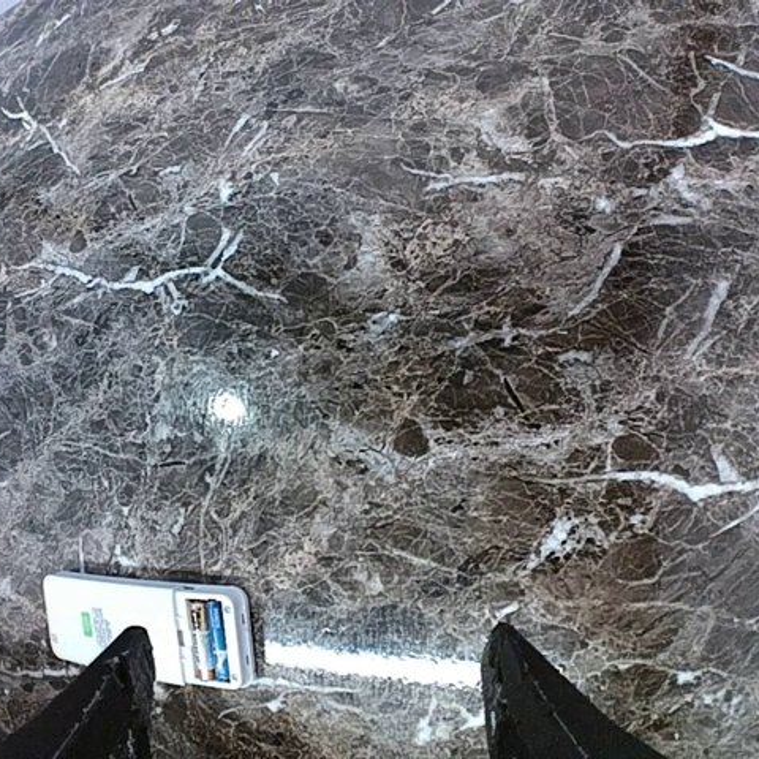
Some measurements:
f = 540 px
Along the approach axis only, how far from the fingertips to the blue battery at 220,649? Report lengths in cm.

Approximately 10.0 cm.

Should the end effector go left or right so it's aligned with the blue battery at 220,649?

Left, as far as I can tell.

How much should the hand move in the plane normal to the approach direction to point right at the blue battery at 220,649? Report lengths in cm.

Move the gripper 4.8 cm to the left and 13.7 cm down.

